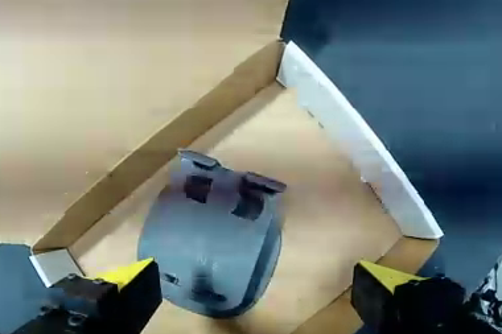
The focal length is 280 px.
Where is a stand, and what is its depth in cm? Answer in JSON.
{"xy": [213, 248], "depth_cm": 13.7}
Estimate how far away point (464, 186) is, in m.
0.17
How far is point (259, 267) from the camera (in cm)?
14.9
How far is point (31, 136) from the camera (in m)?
0.10
